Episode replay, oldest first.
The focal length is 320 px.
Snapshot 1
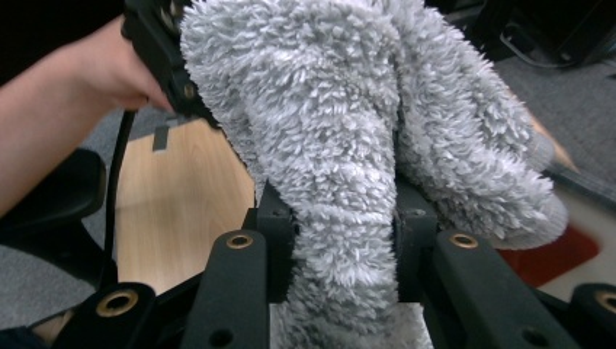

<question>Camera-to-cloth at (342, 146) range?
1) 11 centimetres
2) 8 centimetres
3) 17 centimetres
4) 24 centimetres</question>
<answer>2</answer>
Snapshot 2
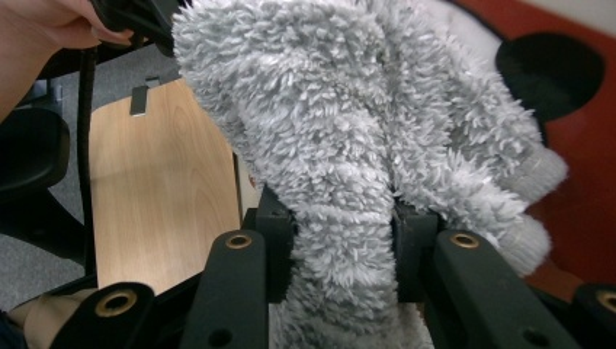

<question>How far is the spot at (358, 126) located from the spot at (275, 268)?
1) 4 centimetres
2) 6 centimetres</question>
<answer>1</answer>
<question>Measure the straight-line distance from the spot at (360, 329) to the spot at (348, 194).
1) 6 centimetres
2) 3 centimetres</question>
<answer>2</answer>
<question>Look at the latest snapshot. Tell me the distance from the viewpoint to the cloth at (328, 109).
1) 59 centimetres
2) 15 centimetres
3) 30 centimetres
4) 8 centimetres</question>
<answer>4</answer>
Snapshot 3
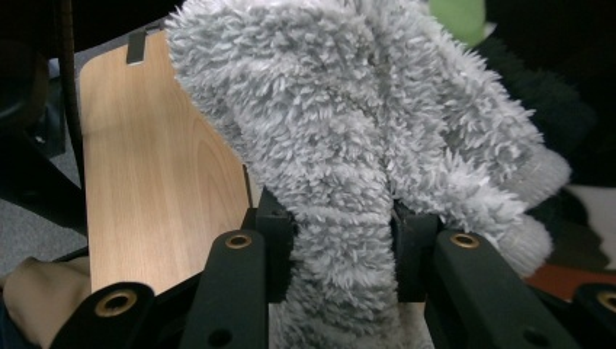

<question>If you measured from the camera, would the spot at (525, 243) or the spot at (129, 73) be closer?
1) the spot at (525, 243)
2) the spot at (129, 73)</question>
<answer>1</answer>
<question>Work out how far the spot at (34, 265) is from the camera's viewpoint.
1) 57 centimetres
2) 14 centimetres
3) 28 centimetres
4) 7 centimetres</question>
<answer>3</answer>
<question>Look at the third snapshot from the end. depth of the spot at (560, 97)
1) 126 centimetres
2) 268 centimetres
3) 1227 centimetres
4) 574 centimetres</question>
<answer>1</answer>
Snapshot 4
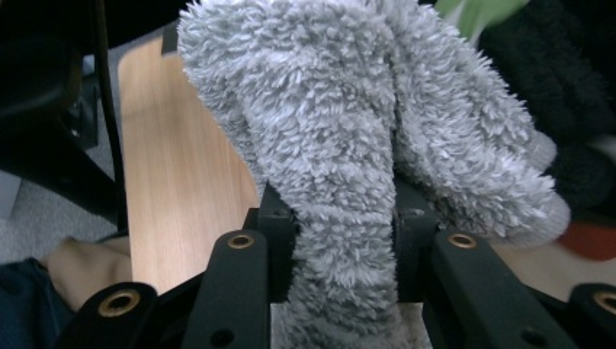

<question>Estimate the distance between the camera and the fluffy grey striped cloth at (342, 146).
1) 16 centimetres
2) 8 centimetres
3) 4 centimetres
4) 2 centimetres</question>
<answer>2</answer>
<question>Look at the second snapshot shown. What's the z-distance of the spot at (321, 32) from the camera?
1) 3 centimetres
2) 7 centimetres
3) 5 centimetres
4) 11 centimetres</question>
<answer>2</answer>
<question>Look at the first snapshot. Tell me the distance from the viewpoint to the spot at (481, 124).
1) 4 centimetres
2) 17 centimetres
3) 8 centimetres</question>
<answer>3</answer>
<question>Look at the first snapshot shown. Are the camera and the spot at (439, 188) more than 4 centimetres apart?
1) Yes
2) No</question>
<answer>1</answer>
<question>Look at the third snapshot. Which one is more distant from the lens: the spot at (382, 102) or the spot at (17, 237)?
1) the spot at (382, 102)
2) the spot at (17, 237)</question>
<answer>2</answer>
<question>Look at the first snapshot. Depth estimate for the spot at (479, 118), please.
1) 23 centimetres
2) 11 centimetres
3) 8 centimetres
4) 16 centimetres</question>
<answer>3</answer>
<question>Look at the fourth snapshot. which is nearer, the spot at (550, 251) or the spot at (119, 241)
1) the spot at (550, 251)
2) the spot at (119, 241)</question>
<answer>1</answer>
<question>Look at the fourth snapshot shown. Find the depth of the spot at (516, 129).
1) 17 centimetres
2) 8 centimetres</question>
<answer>2</answer>
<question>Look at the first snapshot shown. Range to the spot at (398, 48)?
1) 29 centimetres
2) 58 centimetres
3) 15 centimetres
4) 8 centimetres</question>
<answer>4</answer>
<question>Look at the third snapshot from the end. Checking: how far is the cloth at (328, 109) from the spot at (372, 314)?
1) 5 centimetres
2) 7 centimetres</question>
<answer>1</answer>
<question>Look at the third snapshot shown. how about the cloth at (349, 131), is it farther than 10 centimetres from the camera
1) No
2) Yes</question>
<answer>1</answer>
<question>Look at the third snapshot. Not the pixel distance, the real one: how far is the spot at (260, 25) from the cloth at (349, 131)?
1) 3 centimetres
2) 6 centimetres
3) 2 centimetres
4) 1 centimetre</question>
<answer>1</answer>
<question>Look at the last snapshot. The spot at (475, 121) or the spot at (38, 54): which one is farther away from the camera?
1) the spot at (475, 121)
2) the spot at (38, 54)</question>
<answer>2</answer>
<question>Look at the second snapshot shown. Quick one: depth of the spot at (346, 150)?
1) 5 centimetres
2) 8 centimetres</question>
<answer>2</answer>
